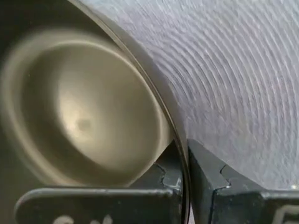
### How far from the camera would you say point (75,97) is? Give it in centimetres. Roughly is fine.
14 cm

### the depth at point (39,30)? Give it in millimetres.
127 mm

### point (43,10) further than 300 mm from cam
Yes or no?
no

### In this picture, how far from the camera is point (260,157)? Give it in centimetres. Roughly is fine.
15 cm

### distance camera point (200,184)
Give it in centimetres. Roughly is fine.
7 cm

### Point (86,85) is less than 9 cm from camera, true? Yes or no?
no

